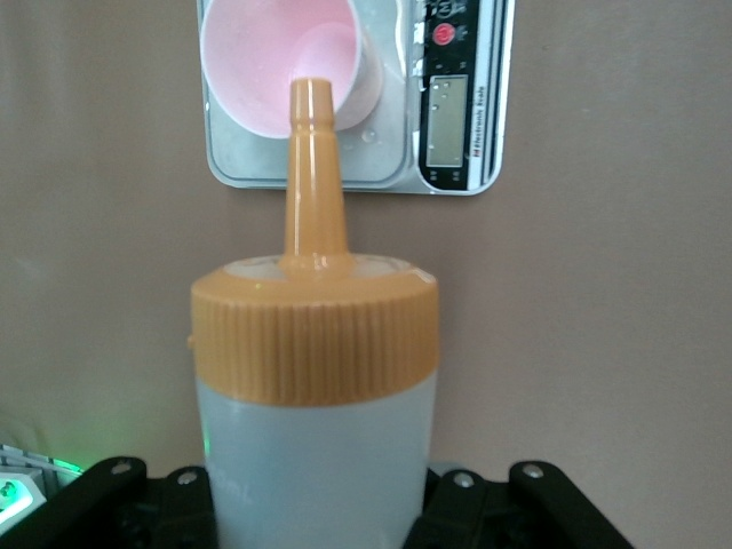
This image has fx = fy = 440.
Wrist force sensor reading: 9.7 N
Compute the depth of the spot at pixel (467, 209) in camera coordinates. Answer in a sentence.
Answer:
It's roughly 30.3 centimetres from the lens.
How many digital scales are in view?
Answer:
Just one
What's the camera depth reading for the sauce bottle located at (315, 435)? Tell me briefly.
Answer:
Maybe 7.2 centimetres.
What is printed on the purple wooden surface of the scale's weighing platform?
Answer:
The weighing platform isn't purple wood; it is a silvery, shiny surface.
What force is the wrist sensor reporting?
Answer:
The wrist sensor is reporting a force of 9.7 N.
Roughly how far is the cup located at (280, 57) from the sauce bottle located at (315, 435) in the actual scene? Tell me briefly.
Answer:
Approximately 23.5 centimetres.
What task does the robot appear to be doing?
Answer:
Dispensing liquid into a cup on a scale
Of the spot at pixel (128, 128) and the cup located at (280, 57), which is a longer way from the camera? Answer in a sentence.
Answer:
The spot at pixel (128, 128) is the farther one.
